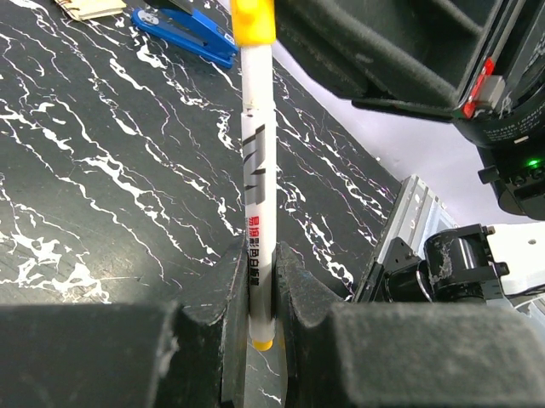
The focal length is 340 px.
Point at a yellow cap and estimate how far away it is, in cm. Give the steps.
Location: (252, 16)
Opposite edges: (233, 23), (274, 21)
Size in pixels = √((274 − 233)² + (23 − 21)²) = 41 px
Physical size ≈ 1.1 cm
Distance from the camera = focal length × physical size ÷ size in pixels = 340 × 1.1 ÷ 41 = 9.1 cm
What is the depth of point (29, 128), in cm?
31.3
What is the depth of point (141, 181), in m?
0.350
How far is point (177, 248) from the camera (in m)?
0.335
